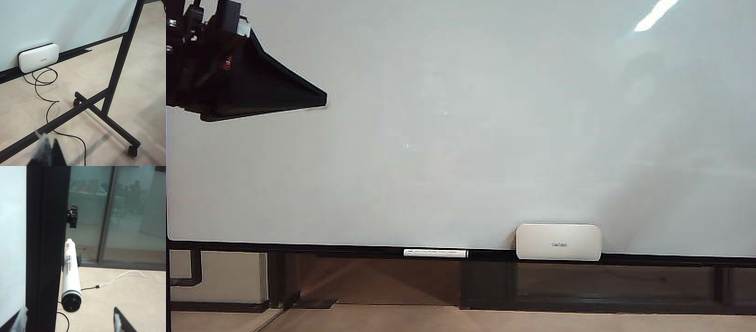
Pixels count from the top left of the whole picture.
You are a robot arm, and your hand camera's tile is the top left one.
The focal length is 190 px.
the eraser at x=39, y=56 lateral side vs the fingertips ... left
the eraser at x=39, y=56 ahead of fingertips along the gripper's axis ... 41.1 centimeters
